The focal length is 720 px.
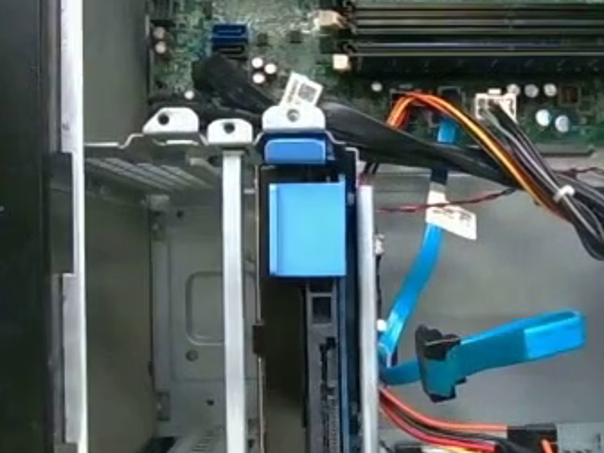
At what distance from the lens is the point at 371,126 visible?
27.3cm

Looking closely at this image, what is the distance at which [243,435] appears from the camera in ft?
0.668

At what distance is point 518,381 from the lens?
0.351m

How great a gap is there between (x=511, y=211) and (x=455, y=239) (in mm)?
32

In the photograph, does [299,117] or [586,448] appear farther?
[586,448]

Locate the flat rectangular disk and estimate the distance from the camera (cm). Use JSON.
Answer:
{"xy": [324, 394], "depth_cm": 20.5}

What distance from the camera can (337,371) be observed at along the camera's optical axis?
20.7 centimetres

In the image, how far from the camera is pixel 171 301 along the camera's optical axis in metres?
0.359

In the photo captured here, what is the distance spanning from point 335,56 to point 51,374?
19.1cm

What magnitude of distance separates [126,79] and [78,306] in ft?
0.456

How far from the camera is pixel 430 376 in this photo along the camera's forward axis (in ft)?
0.735

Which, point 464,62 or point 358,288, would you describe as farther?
point 464,62

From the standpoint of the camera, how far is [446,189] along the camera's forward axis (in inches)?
11.68

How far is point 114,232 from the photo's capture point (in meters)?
0.303

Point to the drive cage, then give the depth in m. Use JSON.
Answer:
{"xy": [229, 340], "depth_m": 0.205}

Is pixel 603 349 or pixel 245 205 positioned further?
pixel 603 349

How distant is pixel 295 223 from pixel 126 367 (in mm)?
140

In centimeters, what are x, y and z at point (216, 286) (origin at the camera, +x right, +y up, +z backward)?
(-4.1, -3.0, -35.9)

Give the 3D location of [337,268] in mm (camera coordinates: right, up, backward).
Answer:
(10, -12, -201)
